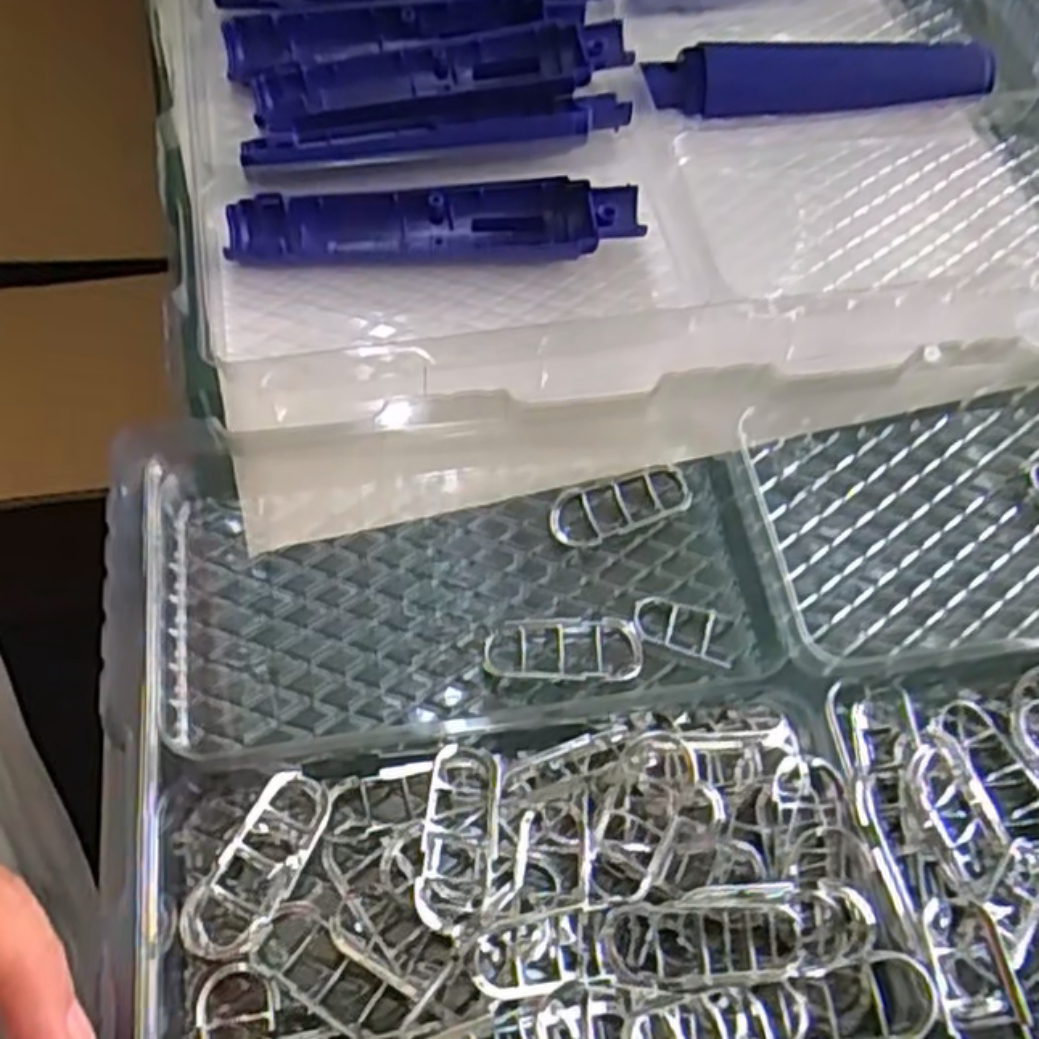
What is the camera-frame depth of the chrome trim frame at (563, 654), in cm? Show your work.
Edges: (483, 650), (643, 650)
True span across the line of sight ≈ 5.3 cm
Span in the image = 643 − 483 = 160 px
Focal length ≈ 950 px
Distance from the camera = focal length × true span / span in the image = 950 × 5.3 / 160 = 31.5 cm
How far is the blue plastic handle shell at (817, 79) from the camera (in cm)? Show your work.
Edges: (644, 79), (994, 79)
True span across the line of sight ≈ 16.8 cm
Span in the image = 994 − 644 = 350 px
Distance from the camera = focal length × true span / span in the image = 950 × 16.8 / 350 = 45.6 cm
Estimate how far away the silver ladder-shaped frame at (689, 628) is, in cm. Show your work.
Edges: (634, 626), (732, 658)
True span across the line of sight ≈ 3.5 cm
Span in the image = √((732 − 634)² + (658 − 626)²) = 103 px
Distance from the camera = focal length × true span / span in the image = 950 × 3.5 / 103 = 32.3 cm
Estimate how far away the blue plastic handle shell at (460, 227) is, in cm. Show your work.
Edges: (227, 227), (639, 217)
True span across the line of sight ≈ 17.0 cm
Span in the image = √((639 − 227)² + (227 − 217)²) = 412 px
Distance from the camera = focal length × true span / span in the image = 950 × 17.0 / 412 = 39.2 cm
